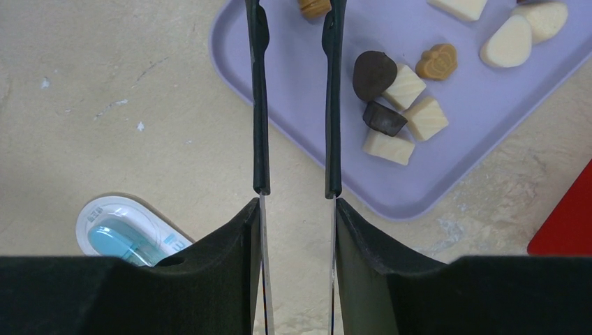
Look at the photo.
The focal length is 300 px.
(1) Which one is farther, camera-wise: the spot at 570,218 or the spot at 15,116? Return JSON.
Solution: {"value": "spot at 570,218"}
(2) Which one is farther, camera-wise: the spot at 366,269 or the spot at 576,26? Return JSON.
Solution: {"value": "spot at 576,26"}
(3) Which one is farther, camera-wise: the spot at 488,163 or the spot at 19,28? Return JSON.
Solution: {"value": "spot at 488,163"}
